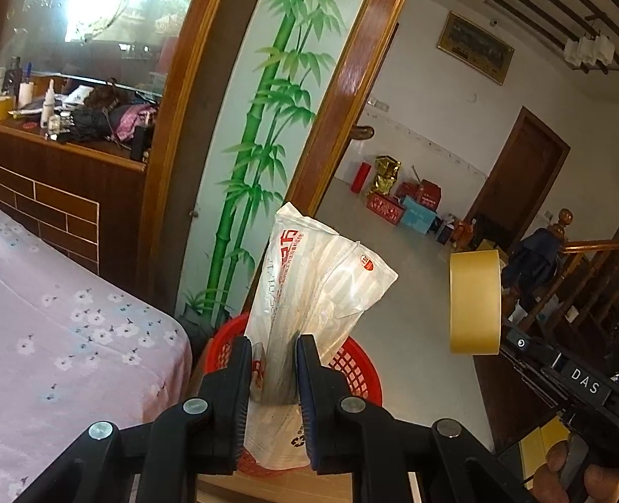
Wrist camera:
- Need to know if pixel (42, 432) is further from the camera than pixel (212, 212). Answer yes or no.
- no
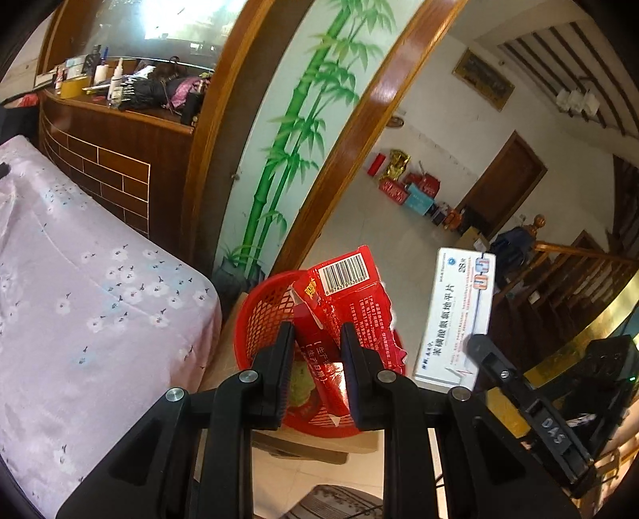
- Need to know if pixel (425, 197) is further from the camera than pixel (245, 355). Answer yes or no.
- yes
